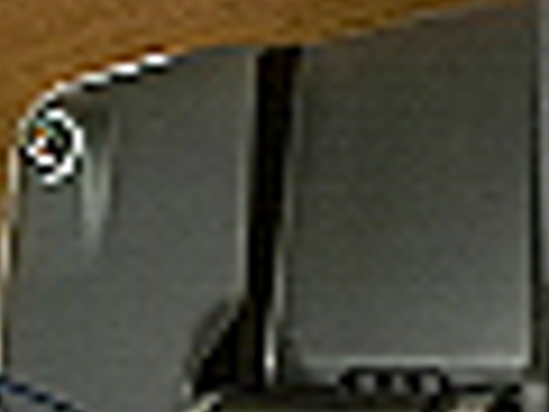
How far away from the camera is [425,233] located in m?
0.511

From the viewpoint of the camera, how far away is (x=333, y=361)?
1.700 feet

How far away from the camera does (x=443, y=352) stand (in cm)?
47.9

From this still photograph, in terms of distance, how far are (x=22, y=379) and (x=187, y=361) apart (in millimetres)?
154

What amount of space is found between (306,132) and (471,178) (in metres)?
0.131

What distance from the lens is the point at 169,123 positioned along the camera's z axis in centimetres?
60.2

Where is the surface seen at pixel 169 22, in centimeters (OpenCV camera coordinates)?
(-11.0, -19.6, 92.0)

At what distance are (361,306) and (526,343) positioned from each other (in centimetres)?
11.1

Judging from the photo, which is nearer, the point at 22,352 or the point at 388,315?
the point at 388,315

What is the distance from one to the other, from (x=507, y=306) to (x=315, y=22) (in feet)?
1.446

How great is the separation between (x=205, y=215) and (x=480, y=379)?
21.4cm

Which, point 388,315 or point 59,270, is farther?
point 59,270

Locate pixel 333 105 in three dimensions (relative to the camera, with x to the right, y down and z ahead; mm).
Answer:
(42, -70, 581)

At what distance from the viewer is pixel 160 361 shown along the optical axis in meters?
0.557

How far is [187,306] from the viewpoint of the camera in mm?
555

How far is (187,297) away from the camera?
1.827ft

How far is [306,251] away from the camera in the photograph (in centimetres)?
55.4

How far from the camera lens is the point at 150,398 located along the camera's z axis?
1.818ft

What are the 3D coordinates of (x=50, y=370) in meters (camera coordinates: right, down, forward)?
(-0.159, 0.120, 0.613)

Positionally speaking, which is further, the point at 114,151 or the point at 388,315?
the point at 114,151
